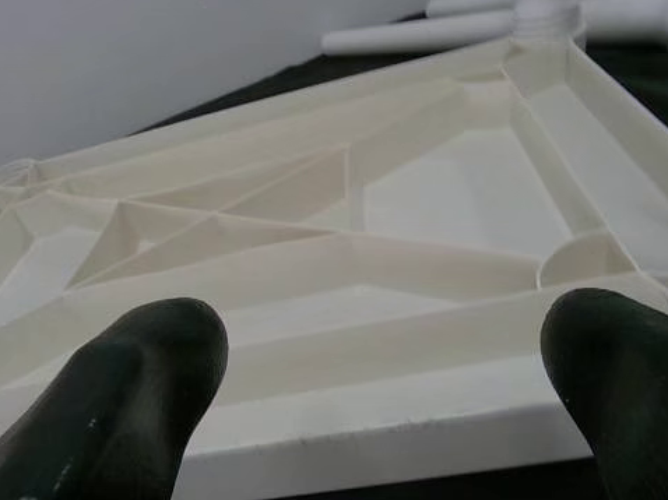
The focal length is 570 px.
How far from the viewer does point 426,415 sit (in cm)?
17.3

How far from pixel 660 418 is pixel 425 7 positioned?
0.601 meters

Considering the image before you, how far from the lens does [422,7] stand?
60.2 centimetres

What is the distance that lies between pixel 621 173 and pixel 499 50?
0.416ft

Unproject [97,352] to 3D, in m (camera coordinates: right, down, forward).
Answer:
(-0.031, 0.013, 0.074)

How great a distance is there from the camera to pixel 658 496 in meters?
0.070

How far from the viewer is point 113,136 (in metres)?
0.479

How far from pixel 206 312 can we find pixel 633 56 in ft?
1.274

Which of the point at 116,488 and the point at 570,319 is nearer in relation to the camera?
the point at 116,488

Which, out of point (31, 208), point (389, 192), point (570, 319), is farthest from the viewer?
point (31, 208)

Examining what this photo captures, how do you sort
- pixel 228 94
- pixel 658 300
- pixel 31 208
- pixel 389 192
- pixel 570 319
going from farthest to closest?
pixel 228 94 > pixel 31 208 > pixel 389 192 > pixel 658 300 > pixel 570 319

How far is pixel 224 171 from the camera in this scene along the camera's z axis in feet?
1.177

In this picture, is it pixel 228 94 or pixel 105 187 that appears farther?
pixel 228 94

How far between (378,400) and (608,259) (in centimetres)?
9.1

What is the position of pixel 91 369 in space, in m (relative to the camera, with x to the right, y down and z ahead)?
(-0.030, 0.015, 0.070)

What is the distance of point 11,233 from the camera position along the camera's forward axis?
0.384 m

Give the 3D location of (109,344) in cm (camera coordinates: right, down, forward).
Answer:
(-3.0, 1.3, 7.6)

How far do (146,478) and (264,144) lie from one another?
0.967 ft

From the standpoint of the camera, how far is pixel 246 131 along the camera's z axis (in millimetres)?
359

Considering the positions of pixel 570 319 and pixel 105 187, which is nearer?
pixel 570 319

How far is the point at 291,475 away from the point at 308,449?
14mm

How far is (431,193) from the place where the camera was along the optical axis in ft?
0.930

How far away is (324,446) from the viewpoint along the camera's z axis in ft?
0.595
